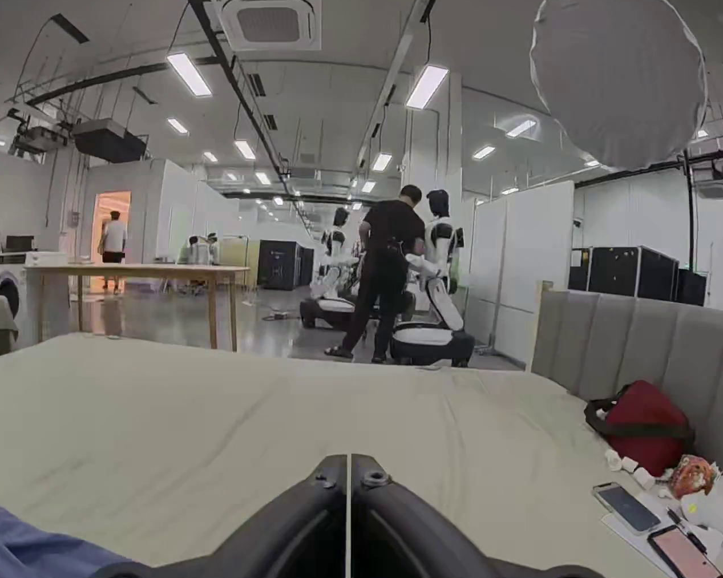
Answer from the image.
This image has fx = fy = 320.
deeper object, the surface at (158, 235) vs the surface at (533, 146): The surface at (533, 146)
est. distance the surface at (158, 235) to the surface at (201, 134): 292cm
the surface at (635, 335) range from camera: 64cm
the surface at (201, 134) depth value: 699cm
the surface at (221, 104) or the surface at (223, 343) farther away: The surface at (221, 104)
